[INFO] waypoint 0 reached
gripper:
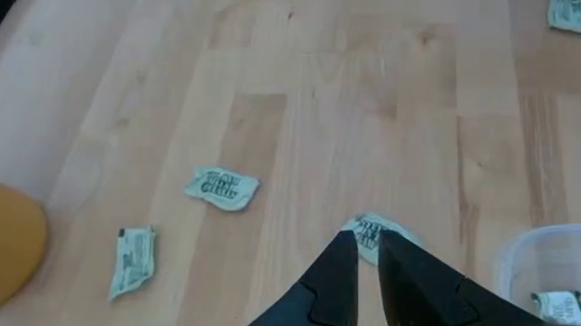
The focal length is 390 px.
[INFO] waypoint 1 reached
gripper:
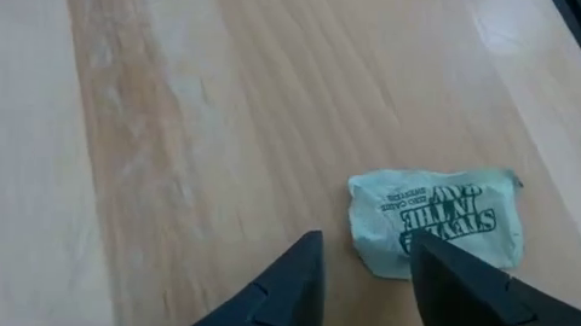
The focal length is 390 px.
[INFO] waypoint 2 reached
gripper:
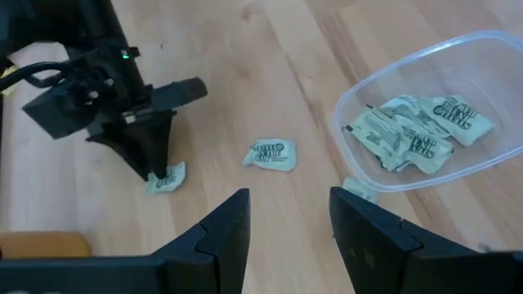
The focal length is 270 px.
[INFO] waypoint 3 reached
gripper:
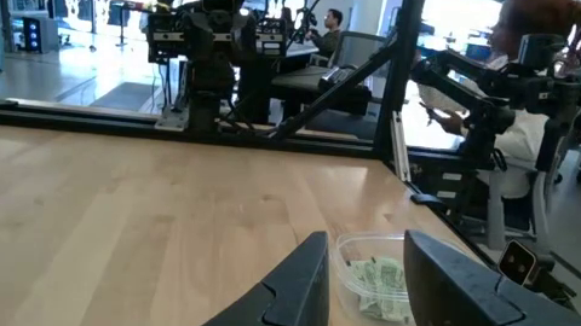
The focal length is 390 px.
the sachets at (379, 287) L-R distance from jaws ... Right by 0.039 m.
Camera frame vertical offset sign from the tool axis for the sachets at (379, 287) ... Down.
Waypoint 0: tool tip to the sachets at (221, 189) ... 0.218 m.
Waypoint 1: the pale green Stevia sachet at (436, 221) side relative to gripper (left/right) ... Right.
